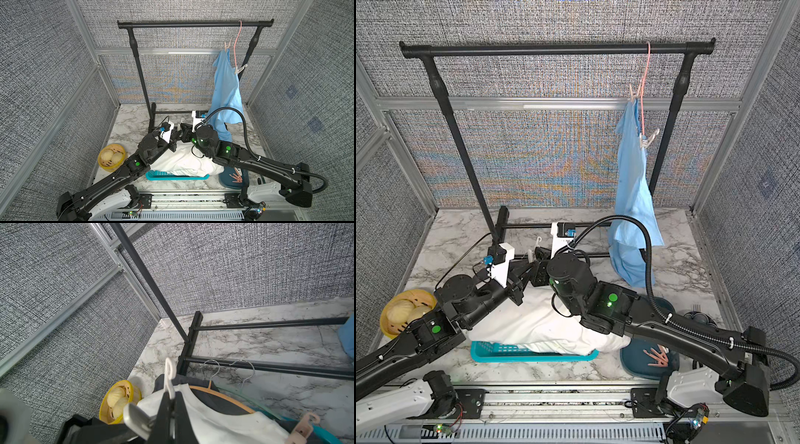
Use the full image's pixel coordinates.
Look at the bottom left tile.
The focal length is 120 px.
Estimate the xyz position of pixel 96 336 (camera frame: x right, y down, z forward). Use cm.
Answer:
(-37.0, 2.7, 60.1)

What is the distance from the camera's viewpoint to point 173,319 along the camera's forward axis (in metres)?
0.466

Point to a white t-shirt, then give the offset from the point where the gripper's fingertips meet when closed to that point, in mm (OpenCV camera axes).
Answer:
[219, 418], offset (102, 126, 170)

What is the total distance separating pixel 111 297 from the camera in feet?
2.189

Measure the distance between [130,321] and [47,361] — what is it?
39.6cm

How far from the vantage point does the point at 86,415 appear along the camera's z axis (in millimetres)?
556

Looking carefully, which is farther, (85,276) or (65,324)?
(85,276)

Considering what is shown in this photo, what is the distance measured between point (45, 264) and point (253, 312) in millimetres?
860

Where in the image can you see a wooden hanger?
(221,395)

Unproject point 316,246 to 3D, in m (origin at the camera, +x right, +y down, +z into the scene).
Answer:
(0.417, -0.226, 0.356)

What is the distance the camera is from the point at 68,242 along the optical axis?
0.520 m

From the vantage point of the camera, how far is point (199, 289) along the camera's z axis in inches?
24.99

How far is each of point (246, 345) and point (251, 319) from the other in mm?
133

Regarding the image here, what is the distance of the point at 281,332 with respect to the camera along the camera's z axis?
0.438 metres

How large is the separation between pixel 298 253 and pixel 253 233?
14.6 cm

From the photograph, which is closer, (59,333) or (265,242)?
(265,242)

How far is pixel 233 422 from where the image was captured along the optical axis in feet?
0.826

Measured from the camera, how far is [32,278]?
0.438m

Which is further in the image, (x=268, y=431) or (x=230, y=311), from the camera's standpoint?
(x=230, y=311)
